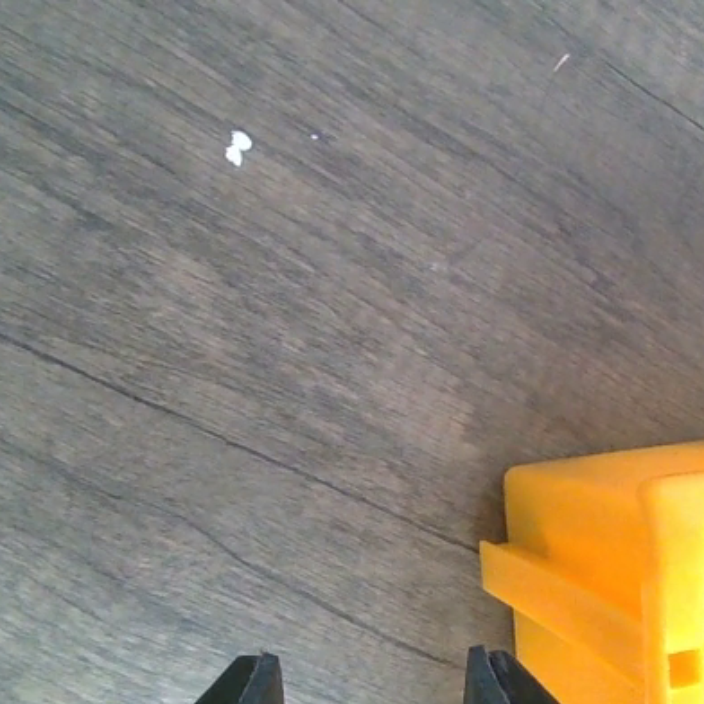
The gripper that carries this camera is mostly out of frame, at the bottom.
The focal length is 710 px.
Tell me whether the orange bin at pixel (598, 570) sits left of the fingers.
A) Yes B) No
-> B
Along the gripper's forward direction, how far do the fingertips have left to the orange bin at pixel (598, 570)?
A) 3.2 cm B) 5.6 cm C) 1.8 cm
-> B
